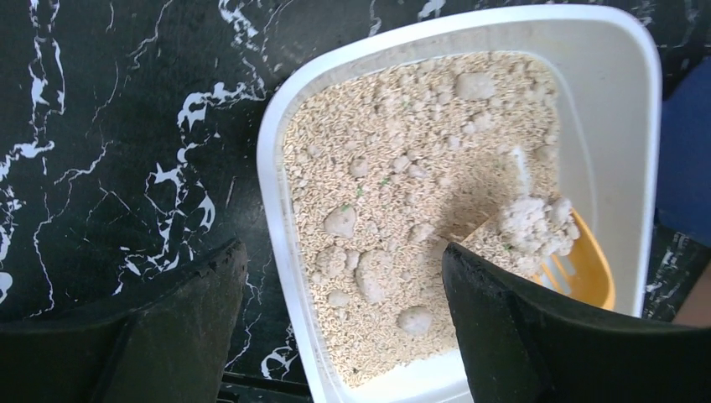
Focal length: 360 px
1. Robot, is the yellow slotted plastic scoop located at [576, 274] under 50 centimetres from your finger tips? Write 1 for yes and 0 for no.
1
